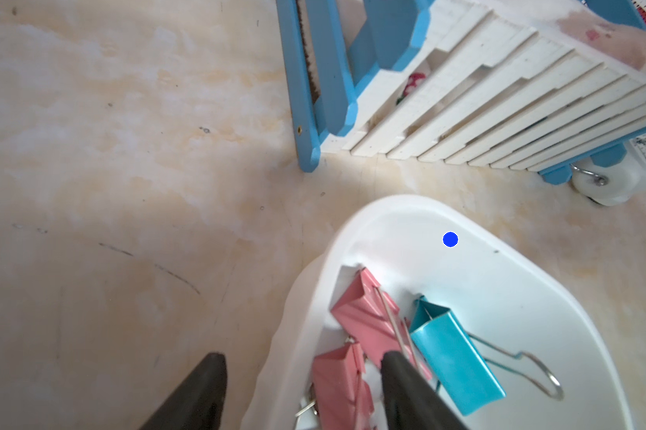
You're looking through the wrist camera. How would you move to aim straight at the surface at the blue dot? Pointing the fingers straight at the surface at the blue dot calls for a shift of 0.069 m to the right and 0.026 m up.
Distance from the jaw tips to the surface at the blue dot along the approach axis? The fingertips would draw level with the surface at the blue dot after a forward move of 0.041 m.
